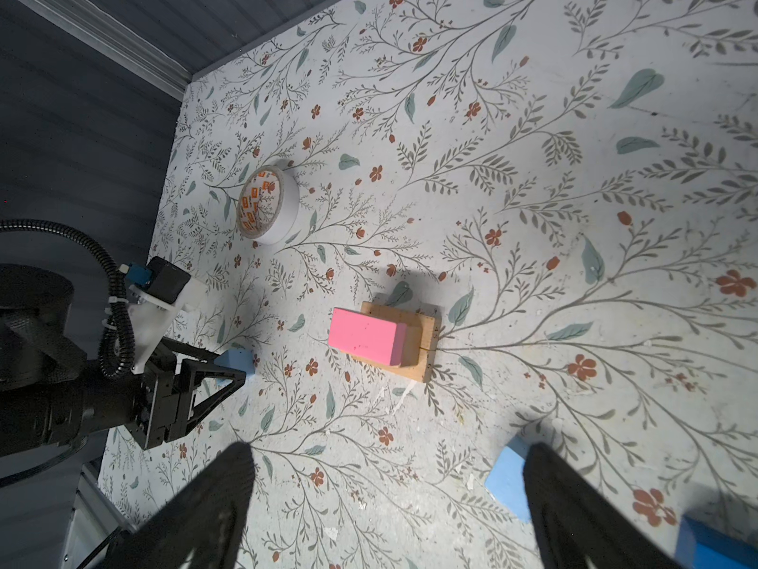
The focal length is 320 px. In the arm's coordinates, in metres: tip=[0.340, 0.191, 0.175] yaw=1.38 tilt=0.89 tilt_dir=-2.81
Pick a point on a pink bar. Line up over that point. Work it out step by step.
Pink bar: at (366, 337)
Where the gripper would land: (507, 406)
Gap right in the picture ~ -0.080 m
Gap up in the picture ~ 0.047 m
Picture right, in the arm's axes = (cos(yaw), sin(yaw)) = (cos(1.38), sin(1.38)) = (0.190, 0.982)
Picture up, in the arm's axes = (-sin(yaw), cos(yaw)) = (-0.982, 0.190)
Move = gap right * picture right + gap up * picture up = -0.080 * (0.190, 0.982) + 0.047 * (-0.982, 0.190) = (-0.061, -0.070) m
Goal = tip + move = (0.340, 0.191) + (-0.061, -0.070) = (0.279, 0.121) m
Length of the move = sqrt((-0.061)**2 + (-0.070)**2) = 0.093 m
Lined up to begin with (within 0.02 m)? 0.093 >= 0.02, so no
